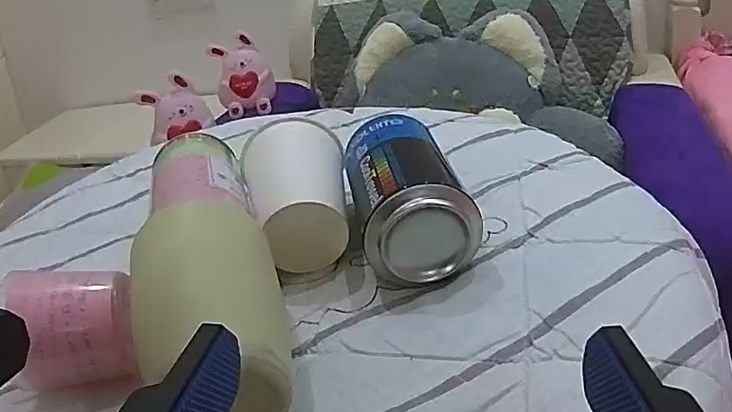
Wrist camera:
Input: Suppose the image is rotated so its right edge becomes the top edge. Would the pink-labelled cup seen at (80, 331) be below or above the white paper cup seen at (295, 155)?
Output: Below
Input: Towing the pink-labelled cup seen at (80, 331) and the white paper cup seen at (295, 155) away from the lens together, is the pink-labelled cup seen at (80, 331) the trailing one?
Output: Yes
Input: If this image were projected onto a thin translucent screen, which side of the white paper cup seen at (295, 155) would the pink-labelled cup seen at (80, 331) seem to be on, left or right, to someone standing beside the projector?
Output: Left
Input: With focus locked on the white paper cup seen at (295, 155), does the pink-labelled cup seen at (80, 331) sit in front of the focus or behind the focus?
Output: In front of the focus
